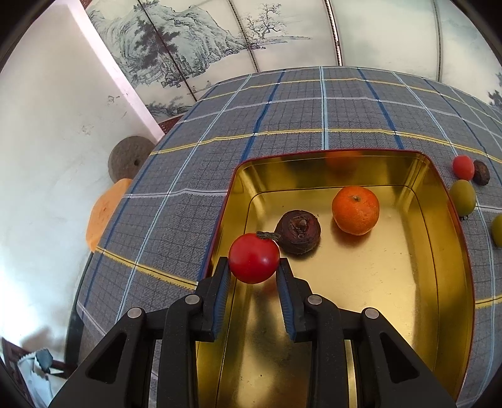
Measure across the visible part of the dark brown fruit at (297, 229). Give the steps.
Physical size: about 3.6 cm
Edges: (293, 210), (303, 253)
Size in pixels = sqrt((303 - 293)^2 + (253 - 210)^2) = 44 px
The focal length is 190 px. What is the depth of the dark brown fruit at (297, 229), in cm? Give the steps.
Distance from the camera = focal length * physical size / size in pixels = 190 * 3.6 / 44 = 15.5 cm
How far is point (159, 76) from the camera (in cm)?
98.3
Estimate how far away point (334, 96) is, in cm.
27.8
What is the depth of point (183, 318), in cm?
6.4
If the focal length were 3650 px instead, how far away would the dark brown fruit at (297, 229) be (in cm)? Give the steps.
Distance from the camera = focal length * physical size / size in pixels = 3650 * 3.6 / 44 = 298.6 cm
